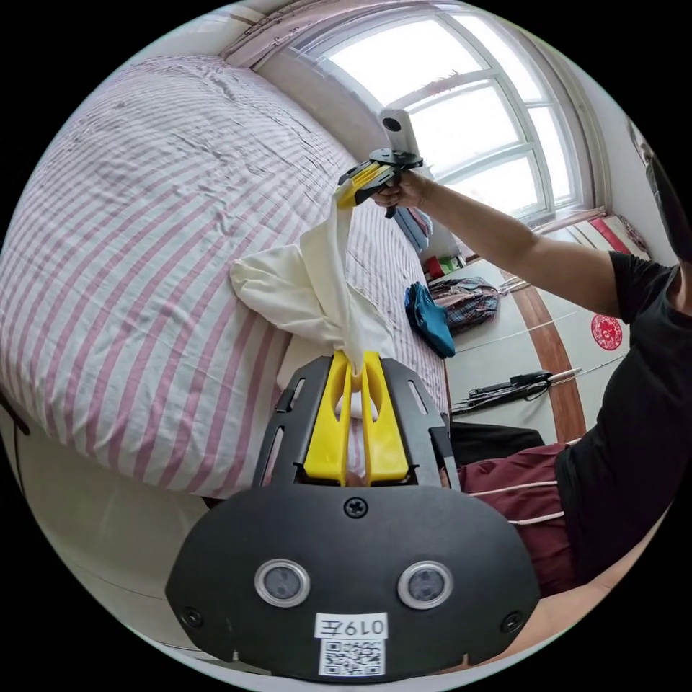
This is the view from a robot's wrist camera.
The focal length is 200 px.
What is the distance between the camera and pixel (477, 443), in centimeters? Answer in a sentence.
The camera sees pixel (477, 443) at a depth of 89.4 centimeters.
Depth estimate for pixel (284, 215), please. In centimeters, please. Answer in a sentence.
Along the camera's viewing axis, pixel (284, 215) is 32.7 centimeters out.
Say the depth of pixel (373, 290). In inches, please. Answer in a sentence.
The range from the camera to pixel (373, 290) is 20.5 inches.
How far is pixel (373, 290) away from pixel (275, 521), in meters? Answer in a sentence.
The vector from pixel (373, 290) to pixel (275, 521) has a length of 0.527 meters.
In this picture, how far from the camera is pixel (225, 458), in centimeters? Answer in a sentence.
Pixel (225, 458) lies at roughly 15.4 centimeters from the camera.
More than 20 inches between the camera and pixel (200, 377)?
no
